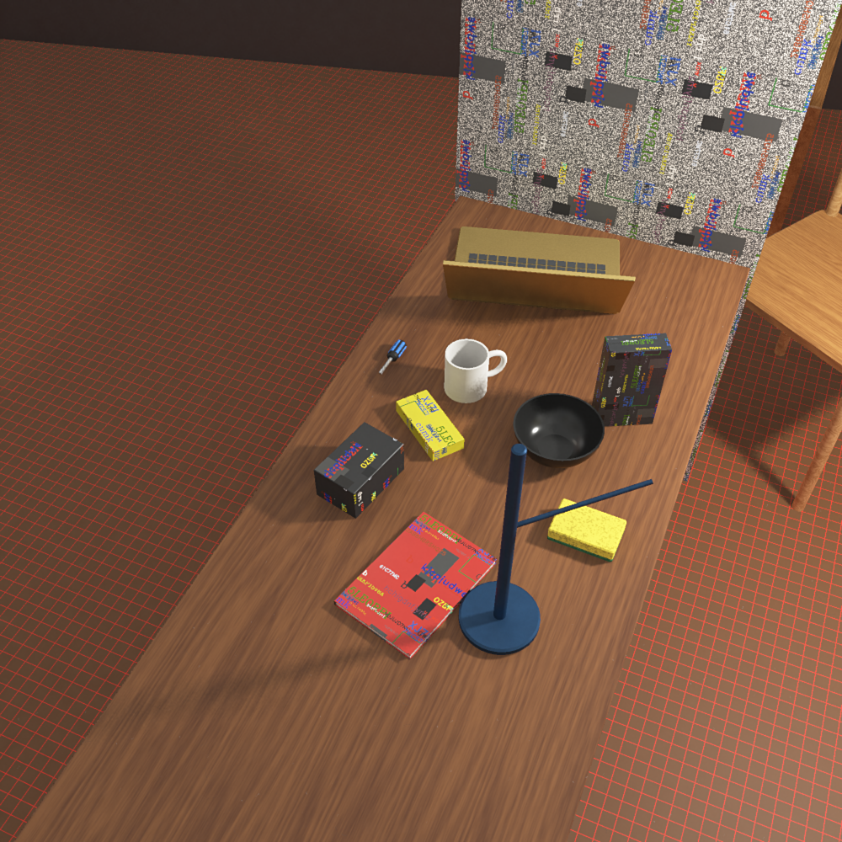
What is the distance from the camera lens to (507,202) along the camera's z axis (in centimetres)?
203.1

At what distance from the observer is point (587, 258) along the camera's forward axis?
75.01 inches

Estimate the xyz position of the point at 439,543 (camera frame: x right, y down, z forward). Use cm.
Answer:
(2.8, 18.1, 145.3)

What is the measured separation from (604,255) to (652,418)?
433mm

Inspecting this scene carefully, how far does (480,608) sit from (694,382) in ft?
1.97

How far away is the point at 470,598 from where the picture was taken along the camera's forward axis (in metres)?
1.39

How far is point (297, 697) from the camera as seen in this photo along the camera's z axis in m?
1.30

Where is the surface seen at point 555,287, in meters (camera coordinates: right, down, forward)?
(0.232, -0.231, 1.698)

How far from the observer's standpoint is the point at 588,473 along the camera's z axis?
61.33 inches

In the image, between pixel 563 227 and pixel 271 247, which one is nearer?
pixel 563 227

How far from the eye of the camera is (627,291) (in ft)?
5.50

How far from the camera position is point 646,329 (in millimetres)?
1787

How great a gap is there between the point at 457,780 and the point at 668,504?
549 mm

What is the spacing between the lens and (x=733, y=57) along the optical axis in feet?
5.39

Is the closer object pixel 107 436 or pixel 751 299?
pixel 751 299

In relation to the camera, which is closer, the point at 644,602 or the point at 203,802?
the point at 203,802

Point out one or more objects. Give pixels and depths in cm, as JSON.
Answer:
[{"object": "bowl", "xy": [558, 429], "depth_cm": 161.3}, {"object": "box", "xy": [429, 425], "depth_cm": 159.4}]

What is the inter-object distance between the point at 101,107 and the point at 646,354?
2732mm
